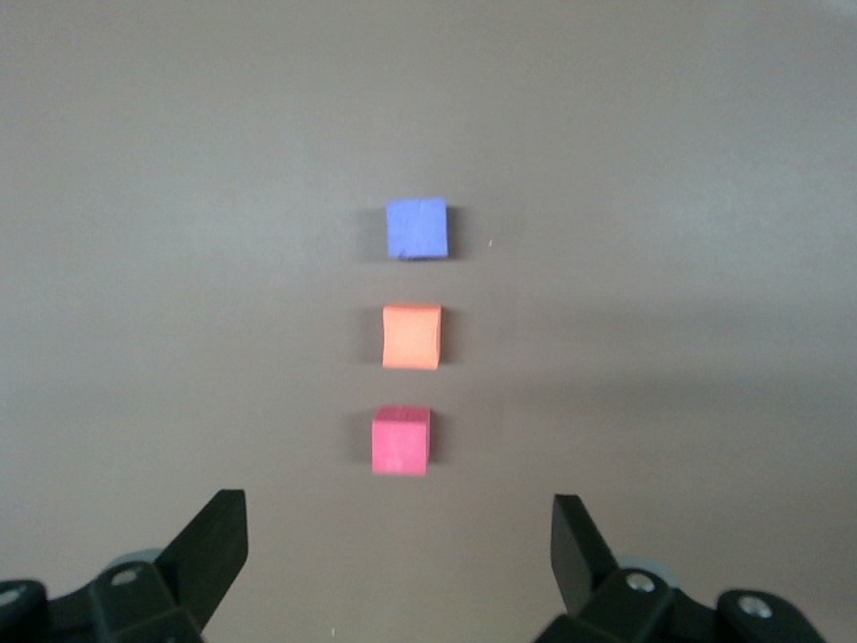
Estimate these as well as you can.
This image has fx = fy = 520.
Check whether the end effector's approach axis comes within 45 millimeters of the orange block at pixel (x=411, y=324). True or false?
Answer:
true
